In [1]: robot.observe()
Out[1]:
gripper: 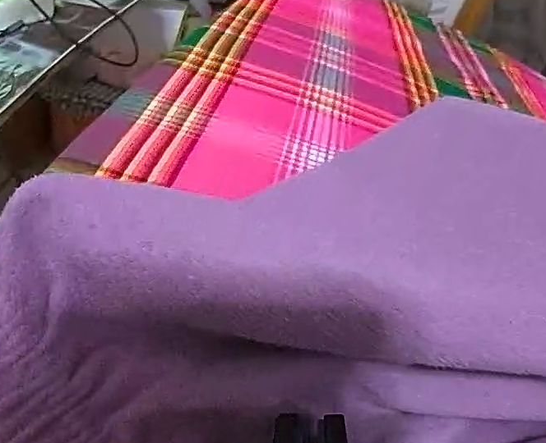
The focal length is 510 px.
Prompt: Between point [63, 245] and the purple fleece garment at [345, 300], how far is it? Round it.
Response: 8 cm

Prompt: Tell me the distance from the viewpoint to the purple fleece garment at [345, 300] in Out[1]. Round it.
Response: I'd say 13 cm.

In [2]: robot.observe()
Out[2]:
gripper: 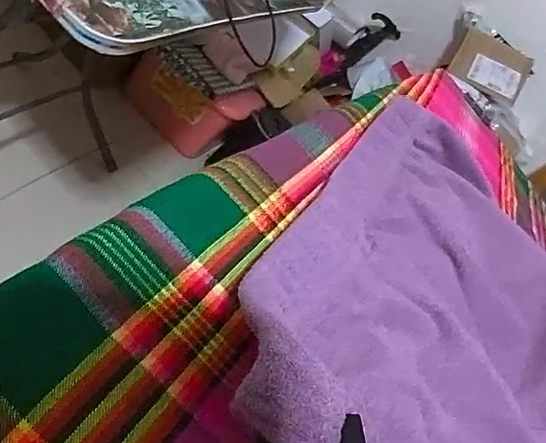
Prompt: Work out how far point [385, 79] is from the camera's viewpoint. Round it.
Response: It's about 134 cm away.

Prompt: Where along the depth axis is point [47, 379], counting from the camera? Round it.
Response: That's 11 cm.

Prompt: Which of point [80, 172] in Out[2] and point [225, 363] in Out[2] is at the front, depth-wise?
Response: I'd say point [225, 363] in Out[2].

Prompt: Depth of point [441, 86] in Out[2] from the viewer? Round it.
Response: I'd estimate 53 cm.

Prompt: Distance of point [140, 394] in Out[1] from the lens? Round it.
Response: About 12 cm.

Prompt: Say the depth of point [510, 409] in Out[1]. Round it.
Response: Roughly 13 cm.

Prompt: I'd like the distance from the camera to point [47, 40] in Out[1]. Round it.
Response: 54 cm from the camera.

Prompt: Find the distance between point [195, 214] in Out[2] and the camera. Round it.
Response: The camera is 17 cm from point [195, 214] in Out[2].

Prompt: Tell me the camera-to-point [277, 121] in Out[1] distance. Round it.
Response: Roughly 27 cm.

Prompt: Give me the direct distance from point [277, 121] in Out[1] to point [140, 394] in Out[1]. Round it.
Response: Roughly 18 cm in a straight line.

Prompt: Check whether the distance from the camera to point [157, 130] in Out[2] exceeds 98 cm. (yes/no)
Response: yes

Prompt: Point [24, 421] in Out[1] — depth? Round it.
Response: 11 cm.

